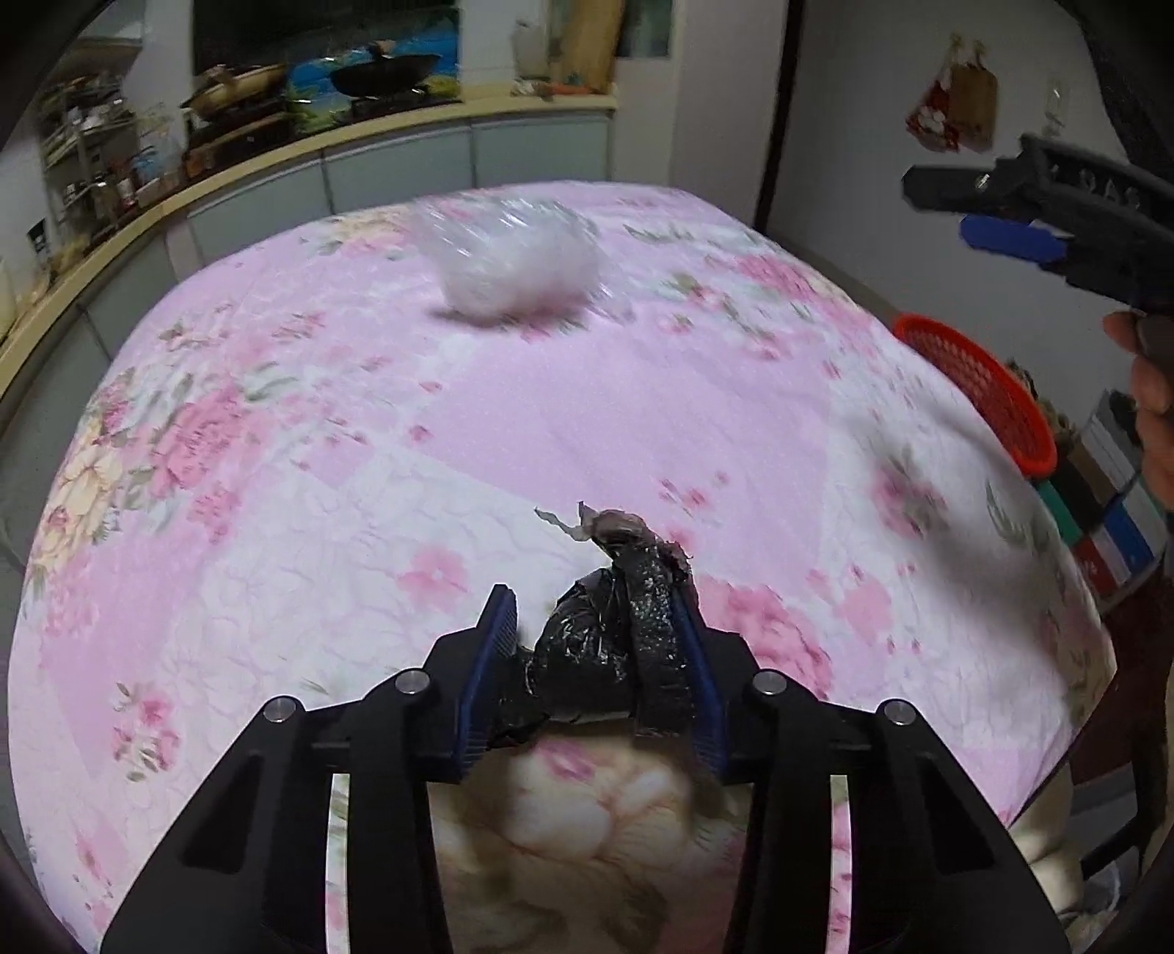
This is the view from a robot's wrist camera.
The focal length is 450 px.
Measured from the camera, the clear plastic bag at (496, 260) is 208 mm away.
